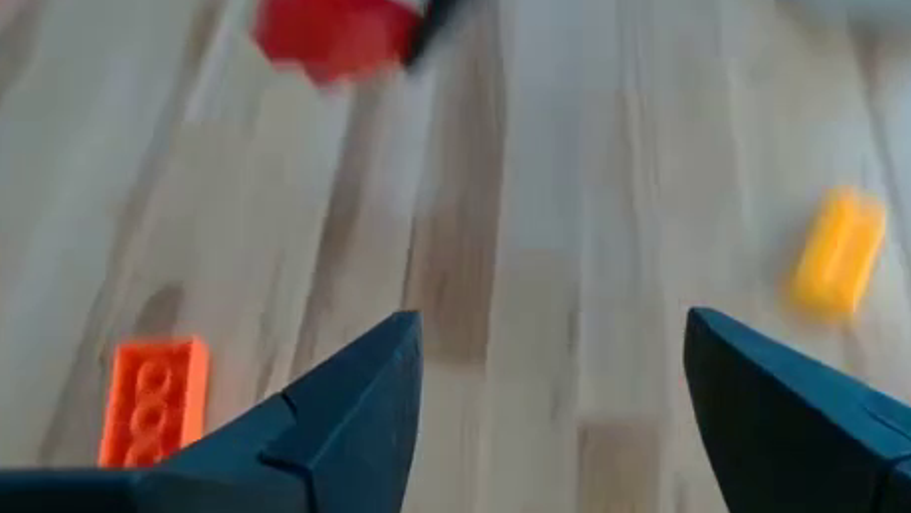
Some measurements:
**Question:** Does the long red block at pixel x=325, y=8 fail to be nearer the lens than the yellow block at pixel x=838, y=257?
**Answer:** No

**Question:** Would the long red block at pixel x=325, y=8 have to shift right in the image to move horizontally toward the orange-red block at pixel x=154, y=424?
**Answer:** No

**Question:** In a horizontally flipped copy of this photo, is the orange-red block at pixel x=154, y=424 to the left or right of the long red block at pixel x=325, y=8?
**Answer:** Right

**Question:** Which of the long red block at pixel x=325, y=8 or the yellow block at pixel x=838, y=257 leaves more empty space between itself and the bottom of the image?
**Answer:** The long red block

